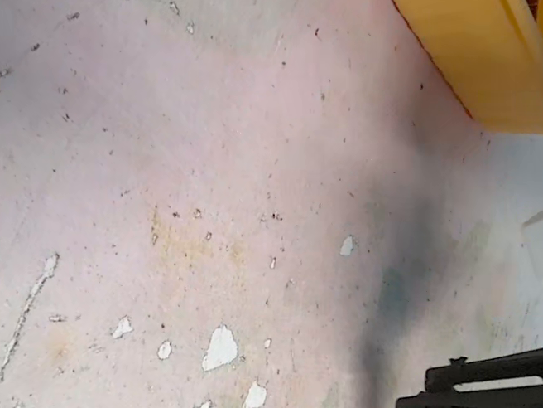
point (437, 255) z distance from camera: 38 cm
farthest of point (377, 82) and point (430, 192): point (430, 192)
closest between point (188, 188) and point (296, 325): point (188, 188)
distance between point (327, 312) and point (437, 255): 12 cm
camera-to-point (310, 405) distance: 29 cm
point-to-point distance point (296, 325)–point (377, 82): 13 cm
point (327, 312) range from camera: 29 cm
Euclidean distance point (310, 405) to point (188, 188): 14 cm
